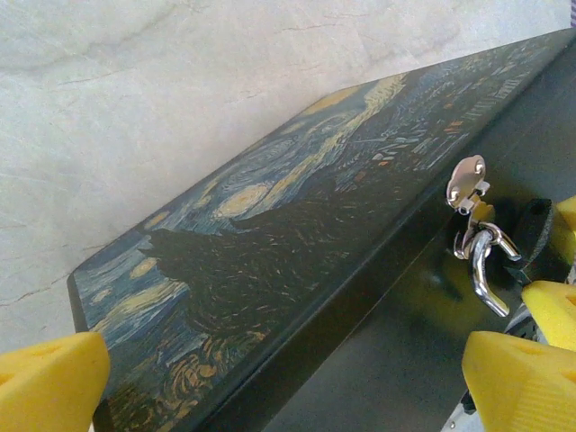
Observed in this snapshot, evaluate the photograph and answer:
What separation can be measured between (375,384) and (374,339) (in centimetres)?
1.5

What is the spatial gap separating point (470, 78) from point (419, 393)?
0.457ft

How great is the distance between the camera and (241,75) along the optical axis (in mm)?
260

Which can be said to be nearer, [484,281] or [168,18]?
[484,281]

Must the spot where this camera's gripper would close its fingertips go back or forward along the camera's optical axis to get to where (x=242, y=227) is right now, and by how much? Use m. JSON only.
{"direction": "forward", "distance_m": 0.049}

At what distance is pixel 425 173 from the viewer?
4.35 inches

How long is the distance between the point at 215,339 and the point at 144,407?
21 millimetres

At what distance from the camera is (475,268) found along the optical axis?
11.4cm

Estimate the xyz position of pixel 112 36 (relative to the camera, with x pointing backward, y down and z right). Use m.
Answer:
(-0.212, -0.110, -0.104)

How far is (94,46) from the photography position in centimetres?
20.7

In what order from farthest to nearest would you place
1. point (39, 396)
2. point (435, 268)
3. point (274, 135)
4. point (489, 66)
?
point (274, 135), point (489, 66), point (435, 268), point (39, 396)

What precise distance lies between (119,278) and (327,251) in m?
0.105

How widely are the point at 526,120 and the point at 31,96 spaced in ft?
0.789

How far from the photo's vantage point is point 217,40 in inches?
9.74

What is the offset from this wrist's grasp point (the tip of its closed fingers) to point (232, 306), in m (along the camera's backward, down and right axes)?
(-0.005, -0.011, -0.015)

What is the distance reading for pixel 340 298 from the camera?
87mm

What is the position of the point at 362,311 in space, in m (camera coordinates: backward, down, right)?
(-0.093, 0.025, 0.021)

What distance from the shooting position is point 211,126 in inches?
9.88

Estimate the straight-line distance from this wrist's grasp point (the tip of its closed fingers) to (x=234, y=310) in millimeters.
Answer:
17

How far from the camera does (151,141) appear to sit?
0.755 feet

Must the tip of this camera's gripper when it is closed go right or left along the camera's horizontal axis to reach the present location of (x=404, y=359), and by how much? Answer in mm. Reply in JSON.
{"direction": "right", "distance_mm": 37}

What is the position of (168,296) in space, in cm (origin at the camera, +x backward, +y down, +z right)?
(-12.0, 2.7, -3.9)

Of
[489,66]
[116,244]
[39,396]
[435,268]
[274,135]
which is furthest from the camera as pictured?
[274,135]

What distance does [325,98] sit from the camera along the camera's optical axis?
0.292 meters

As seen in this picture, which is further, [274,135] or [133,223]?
[274,135]

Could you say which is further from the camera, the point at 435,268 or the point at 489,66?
the point at 489,66

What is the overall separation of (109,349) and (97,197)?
13.4cm
